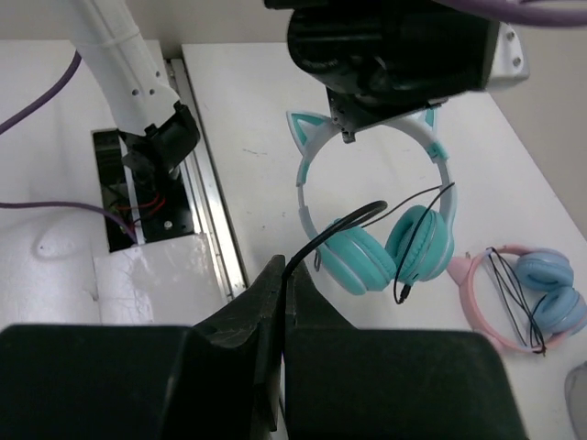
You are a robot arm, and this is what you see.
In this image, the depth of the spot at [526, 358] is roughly 0.58 m.
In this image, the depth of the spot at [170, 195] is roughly 0.54 m.
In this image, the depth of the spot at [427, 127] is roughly 0.39 m.
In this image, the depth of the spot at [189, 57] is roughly 0.67 m.
